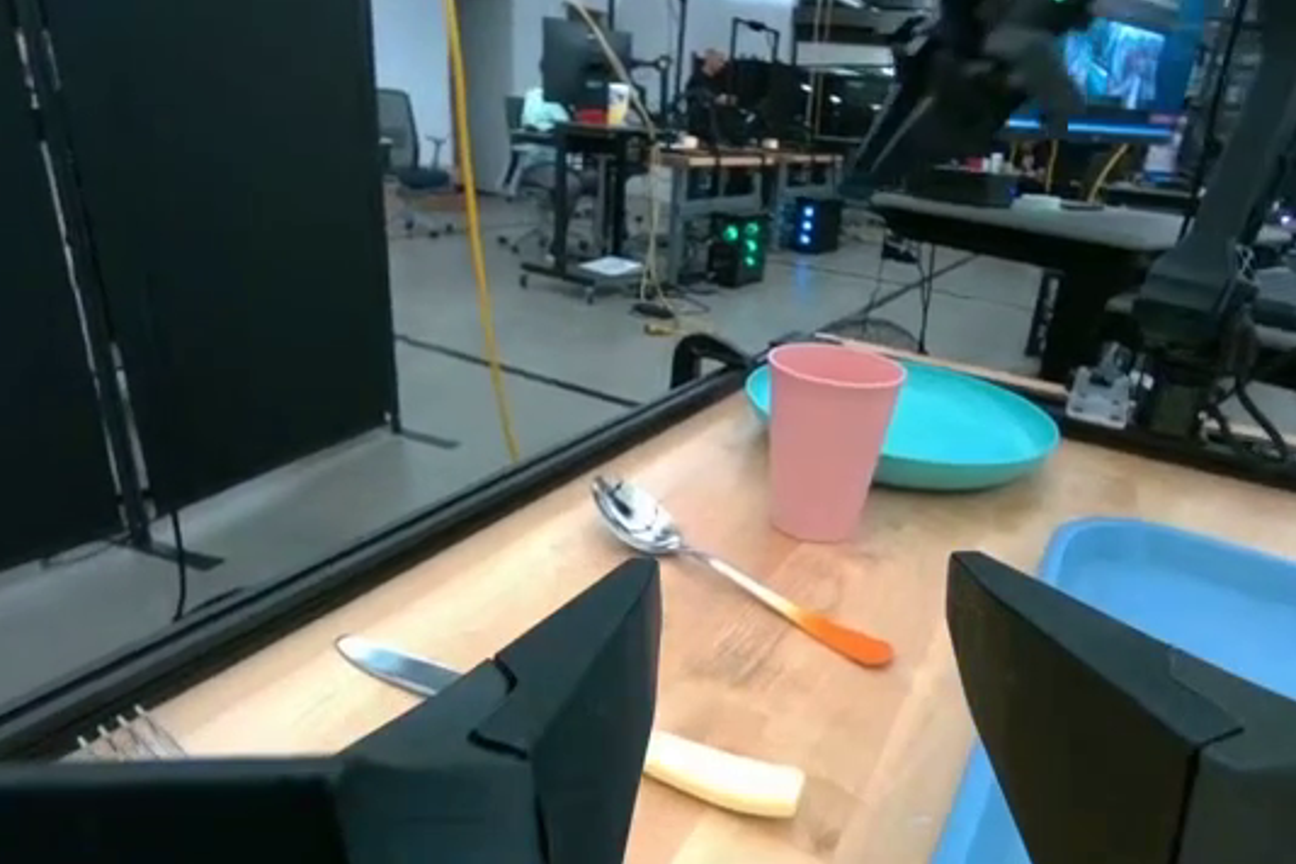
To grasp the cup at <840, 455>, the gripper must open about 3 inches.
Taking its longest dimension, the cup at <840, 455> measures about 5 inches.
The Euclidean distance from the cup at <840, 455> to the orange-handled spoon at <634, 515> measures 5 inches.
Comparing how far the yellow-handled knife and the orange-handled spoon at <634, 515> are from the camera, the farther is the orange-handled spoon.
